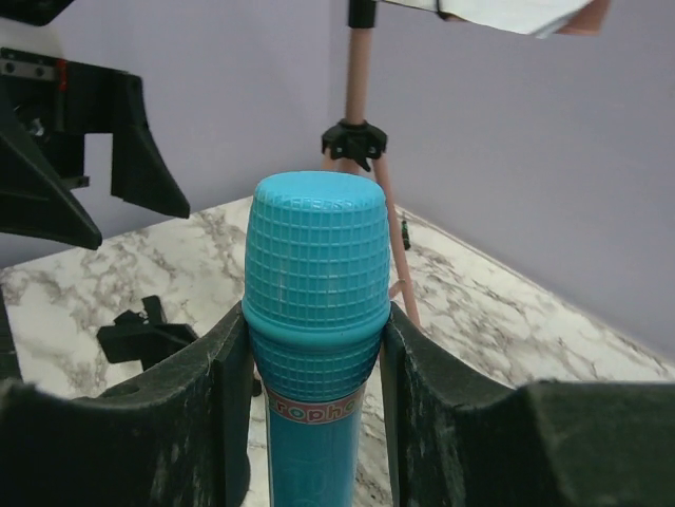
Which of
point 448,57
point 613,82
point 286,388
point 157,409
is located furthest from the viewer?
point 448,57

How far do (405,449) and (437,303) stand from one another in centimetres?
57.6

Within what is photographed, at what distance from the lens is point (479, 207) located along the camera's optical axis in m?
0.771

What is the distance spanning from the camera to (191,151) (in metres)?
0.827

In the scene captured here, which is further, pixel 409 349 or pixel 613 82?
pixel 613 82

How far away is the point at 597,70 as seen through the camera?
553mm

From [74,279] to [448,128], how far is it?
0.697 m

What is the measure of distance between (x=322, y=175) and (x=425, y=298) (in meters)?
0.576

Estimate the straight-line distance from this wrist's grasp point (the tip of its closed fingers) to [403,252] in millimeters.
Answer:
311

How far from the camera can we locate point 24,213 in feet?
0.787

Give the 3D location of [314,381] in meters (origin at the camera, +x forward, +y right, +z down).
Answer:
(0.116, -0.007, 0.035)

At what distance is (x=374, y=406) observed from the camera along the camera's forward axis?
1.642ft

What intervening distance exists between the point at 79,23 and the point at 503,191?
2.391 ft

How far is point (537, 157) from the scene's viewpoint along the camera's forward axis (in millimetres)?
656

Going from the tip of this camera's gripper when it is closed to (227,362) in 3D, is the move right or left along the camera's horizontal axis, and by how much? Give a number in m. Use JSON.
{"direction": "left", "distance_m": 0.020}

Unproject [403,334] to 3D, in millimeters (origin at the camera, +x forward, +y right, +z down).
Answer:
(109, 16, 20)

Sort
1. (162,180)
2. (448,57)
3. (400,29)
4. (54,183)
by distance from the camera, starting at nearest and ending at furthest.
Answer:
(54,183) → (162,180) → (448,57) → (400,29)

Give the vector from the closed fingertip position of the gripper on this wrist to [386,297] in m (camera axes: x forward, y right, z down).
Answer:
(-0.028, 0.019, -0.008)

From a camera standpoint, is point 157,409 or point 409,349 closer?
point 157,409

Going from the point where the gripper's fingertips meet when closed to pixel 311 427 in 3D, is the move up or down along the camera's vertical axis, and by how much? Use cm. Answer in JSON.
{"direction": "down", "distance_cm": 3.2}

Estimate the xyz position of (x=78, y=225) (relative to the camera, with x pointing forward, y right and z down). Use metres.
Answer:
(0.242, -0.155, -0.018)

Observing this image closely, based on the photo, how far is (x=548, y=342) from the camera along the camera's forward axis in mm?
600

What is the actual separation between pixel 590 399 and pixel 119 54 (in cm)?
82.0

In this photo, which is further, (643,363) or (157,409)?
(643,363)

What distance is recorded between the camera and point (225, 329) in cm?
11.4

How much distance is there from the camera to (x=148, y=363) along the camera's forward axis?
292 mm

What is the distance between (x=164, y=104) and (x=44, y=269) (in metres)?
0.352
